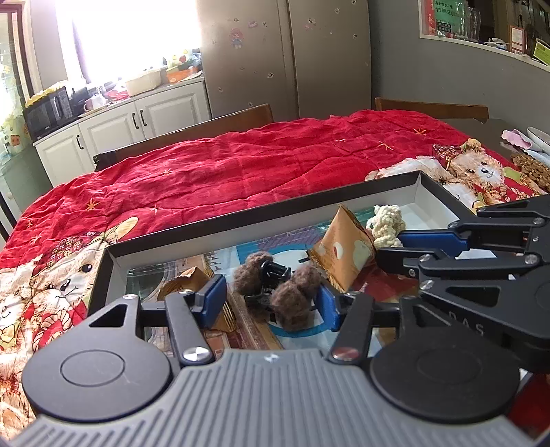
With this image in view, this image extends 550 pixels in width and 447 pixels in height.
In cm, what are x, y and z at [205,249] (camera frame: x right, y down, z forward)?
(-5.8, 2.7, 21.8)

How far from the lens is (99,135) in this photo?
1347 millimetres

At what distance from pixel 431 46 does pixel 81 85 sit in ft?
7.171

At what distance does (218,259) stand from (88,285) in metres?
0.147

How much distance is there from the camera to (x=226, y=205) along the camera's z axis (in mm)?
287

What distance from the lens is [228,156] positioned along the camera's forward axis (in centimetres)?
38.8

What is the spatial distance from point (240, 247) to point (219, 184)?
0.131m

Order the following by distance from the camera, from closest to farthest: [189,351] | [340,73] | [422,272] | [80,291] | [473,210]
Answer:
[189,351], [422,272], [80,291], [473,210], [340,73]

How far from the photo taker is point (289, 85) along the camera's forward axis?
1.175m

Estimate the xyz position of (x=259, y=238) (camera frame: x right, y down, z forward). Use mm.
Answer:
(-11, 18, 226)

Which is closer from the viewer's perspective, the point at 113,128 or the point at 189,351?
the point at 189,351

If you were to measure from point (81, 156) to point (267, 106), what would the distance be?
5.095ft

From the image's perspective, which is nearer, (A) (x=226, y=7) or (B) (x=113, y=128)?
(A) (x=226, y=7)

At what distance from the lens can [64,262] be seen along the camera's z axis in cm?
23.5

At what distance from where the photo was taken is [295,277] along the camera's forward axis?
14.2 centimetres

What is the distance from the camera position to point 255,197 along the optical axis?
29.3 centimetres

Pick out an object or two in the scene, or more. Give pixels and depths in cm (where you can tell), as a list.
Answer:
- shallow black box (240, 220): 21.5 cm
- wall shelf (481, 20)
- red quilted blanket (275, 165): 34.6 cm
- brown pompom hair clip (278, 289): 14.0 cm

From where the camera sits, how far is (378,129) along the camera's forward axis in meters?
0.431
